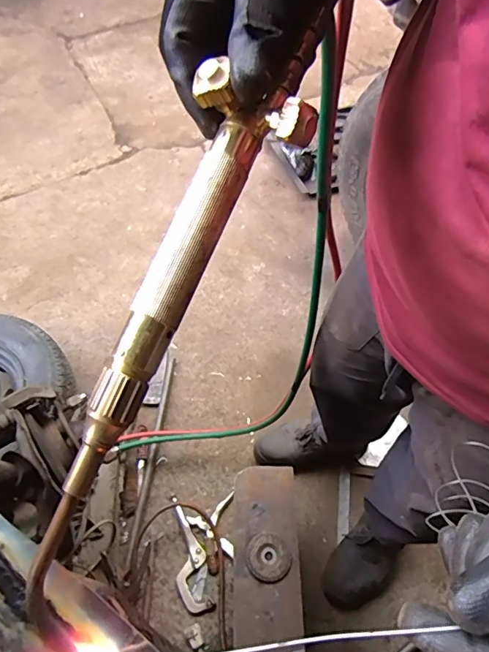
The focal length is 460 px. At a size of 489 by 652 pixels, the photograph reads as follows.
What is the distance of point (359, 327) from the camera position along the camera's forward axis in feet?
2.146

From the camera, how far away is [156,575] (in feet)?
3.544

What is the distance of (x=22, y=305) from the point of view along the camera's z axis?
1537 millimetres

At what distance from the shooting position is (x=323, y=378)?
826mm

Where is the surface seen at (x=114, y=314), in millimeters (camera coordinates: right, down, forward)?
(-420, -37, 1493)

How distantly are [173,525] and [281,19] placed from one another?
113.5 centimetres

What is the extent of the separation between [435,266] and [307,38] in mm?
165

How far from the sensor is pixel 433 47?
29.0 centimetres

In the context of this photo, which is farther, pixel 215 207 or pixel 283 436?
pixel 283 436

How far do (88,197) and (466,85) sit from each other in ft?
6.087

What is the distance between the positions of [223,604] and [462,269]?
102.5 centimetres

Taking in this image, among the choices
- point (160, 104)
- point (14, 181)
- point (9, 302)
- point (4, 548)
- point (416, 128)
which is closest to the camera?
point (4, 548)

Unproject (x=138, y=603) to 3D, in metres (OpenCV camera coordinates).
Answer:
(-0.237, 0.621, 1.034)

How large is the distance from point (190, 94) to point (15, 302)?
148.1 cm

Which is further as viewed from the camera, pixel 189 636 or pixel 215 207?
pixel 189 636

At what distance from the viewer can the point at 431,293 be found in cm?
34.2

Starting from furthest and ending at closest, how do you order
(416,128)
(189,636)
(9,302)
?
(9,302), (189,636), (416,128)

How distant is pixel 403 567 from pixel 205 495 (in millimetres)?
504

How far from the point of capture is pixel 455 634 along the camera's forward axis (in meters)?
0.197

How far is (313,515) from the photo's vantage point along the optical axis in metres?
1.158

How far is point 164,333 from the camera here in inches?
9.73

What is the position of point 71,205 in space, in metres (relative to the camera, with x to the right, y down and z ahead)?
(-0.699, -0.488, 1.868)

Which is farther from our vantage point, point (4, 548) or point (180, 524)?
point (180, 524)
